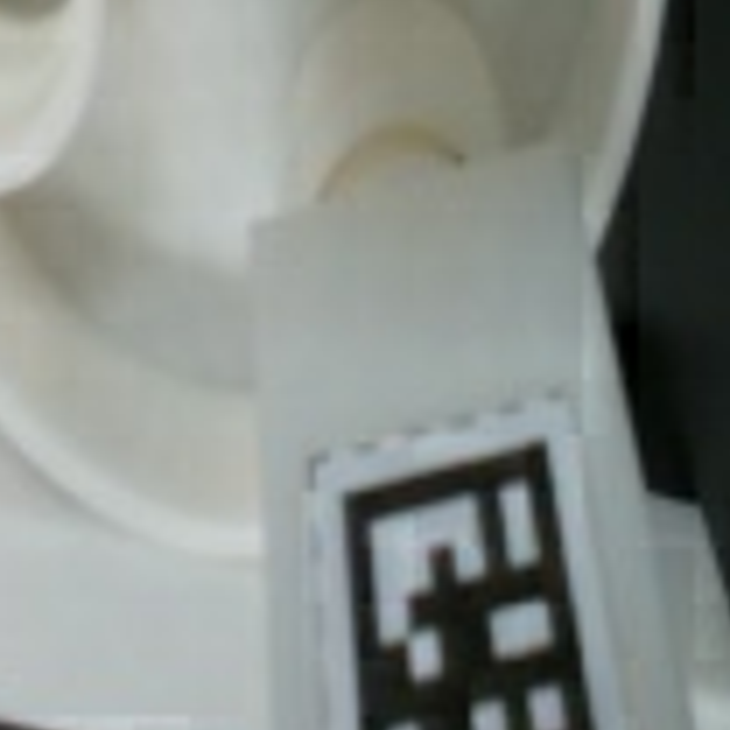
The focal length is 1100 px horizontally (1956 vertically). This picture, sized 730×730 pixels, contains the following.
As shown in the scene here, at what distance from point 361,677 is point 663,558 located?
0.309 feet

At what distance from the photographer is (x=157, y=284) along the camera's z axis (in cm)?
16.3

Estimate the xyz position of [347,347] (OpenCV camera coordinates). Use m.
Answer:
(-0.002, -0.001, 0.112)

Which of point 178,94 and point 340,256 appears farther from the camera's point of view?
point 178,94

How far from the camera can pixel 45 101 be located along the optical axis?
13.6 cm

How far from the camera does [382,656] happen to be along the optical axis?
0.098 metres

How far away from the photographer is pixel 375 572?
0.102 metres

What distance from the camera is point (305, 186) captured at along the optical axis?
14.7cm

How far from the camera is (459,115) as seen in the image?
0.144 metres

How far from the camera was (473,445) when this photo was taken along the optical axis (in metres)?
0.106

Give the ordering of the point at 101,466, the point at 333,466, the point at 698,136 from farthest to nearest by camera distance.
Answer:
the point at 698,136
the point at 101,466
the point at 333,466

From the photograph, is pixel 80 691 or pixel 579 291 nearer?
pixel 579 291

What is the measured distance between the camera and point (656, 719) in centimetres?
9.3

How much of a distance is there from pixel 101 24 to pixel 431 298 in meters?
0.047

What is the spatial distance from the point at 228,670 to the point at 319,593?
0.195 feet

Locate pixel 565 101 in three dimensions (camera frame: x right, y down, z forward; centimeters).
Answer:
(2.8, -2.1, 15.3)

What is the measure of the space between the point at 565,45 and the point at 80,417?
2.86 inches

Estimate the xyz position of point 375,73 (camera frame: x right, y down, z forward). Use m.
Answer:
(0.001, -0.022, 0.145)

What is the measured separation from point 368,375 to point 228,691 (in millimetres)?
58

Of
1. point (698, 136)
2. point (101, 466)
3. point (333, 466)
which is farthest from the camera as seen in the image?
point (698, 136)

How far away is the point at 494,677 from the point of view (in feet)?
0.317

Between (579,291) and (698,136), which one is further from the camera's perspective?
(698,136)

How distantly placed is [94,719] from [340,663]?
0.235ft
